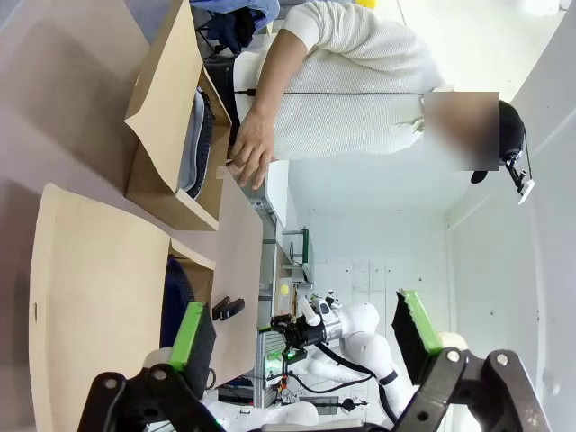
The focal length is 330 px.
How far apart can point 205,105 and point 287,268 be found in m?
1.992

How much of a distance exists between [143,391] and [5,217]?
27.2cm

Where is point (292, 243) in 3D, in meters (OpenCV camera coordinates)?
(0.035, 0.187, 2.690)

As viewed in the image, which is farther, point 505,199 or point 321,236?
point 321,236

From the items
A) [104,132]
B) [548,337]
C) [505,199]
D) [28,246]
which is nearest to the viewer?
[28,246]

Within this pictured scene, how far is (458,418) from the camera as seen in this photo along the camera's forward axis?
283.7 centimetres

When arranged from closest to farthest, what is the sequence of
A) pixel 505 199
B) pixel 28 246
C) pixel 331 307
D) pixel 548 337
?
pixel 28 246 < pixel 331 307 < pixel 548 337 < pixel 505 199

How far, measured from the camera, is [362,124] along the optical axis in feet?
2.705

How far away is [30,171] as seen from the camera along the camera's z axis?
0.852 ft

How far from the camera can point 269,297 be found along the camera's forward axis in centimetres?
206.8

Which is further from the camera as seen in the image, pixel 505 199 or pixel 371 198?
pixel 371 198

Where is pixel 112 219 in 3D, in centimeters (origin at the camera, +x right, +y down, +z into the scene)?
(-18.0, -0.2, 30.1)

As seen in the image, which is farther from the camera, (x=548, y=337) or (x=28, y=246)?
(x=548, y=337)

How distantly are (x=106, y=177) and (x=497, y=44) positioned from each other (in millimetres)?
3231

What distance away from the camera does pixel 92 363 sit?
9.74 inches

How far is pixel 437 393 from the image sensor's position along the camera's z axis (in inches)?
3.05

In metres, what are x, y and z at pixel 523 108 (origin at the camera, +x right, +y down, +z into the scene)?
(2.347, -1.120, 2.514)

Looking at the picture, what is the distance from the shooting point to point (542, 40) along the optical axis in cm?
199.6

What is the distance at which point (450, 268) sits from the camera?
4094 millimetres

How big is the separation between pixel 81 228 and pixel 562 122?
3.111 metres

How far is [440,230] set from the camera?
4.321 m

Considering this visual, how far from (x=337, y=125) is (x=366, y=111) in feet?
0.288

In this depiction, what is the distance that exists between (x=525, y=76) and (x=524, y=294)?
84.39 inches
